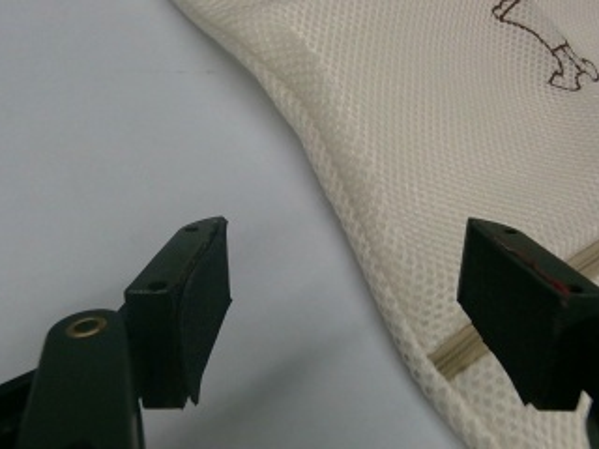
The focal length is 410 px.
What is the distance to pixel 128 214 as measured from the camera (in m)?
0.16

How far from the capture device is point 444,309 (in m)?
0.16

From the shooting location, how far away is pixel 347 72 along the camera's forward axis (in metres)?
0.20

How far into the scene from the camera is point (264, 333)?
144mm

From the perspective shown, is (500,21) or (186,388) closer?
(186,388)

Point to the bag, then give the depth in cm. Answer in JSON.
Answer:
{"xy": [472, 122], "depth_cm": 21.2}

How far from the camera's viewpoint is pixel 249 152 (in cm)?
18.3

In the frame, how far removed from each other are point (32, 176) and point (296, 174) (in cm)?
10.6

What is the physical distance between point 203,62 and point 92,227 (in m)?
0.10

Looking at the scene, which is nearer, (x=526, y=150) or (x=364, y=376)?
(x=364, y=376)

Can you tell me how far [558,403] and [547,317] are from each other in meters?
0.02

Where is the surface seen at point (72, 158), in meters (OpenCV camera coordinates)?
(-0.093, -0.027, 0.168)

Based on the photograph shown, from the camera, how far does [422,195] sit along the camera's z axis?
0.598 feet

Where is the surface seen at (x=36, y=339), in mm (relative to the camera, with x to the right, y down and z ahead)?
(-85, 37, 132)

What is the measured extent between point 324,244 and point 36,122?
5.23 inches

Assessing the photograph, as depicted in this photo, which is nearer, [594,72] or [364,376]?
[364,376]

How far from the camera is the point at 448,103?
0.701 feet

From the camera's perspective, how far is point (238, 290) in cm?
15.0
